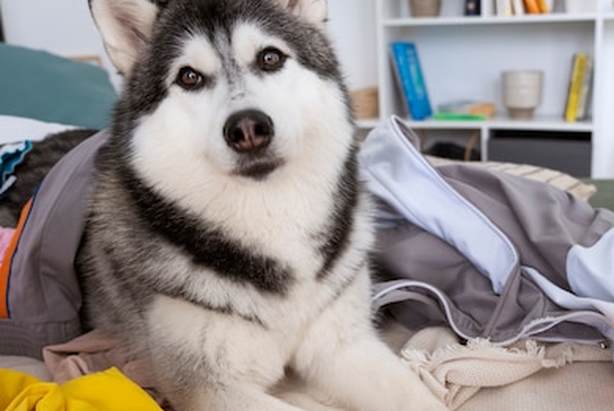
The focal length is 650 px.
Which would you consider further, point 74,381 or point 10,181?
point 10,181

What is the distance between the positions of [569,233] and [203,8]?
872mm

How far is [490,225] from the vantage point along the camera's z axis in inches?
54.4

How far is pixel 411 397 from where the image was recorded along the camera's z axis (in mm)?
1051

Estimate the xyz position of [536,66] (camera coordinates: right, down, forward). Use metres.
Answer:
(1.32, -0.80, 3.69)

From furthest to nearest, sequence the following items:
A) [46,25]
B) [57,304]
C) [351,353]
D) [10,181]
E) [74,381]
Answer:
[46,25], [10,181], [57,304], [351,353], [74,381]

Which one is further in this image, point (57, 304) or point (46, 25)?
point (46, 25)

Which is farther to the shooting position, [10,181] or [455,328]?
[10,181]

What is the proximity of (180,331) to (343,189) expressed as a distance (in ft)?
1.31

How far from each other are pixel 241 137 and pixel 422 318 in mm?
610

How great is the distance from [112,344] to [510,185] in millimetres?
942

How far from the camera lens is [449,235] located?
1.41 metres

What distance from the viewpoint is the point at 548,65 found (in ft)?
12.0

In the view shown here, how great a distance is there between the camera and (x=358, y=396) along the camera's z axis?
1137mm

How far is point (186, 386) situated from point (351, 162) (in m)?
0.52

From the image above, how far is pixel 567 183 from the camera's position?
1912 mm

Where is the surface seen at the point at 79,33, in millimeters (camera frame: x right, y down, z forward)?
(-1131, -854, 3330)

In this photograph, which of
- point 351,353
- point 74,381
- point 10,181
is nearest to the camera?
point 74,381

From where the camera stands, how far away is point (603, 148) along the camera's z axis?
3709 mm

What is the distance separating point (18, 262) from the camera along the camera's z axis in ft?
4.49

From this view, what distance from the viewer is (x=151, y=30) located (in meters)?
1.29

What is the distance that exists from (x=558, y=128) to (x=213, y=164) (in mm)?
2737

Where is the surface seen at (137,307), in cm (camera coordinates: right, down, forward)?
(-32, 19, 124)
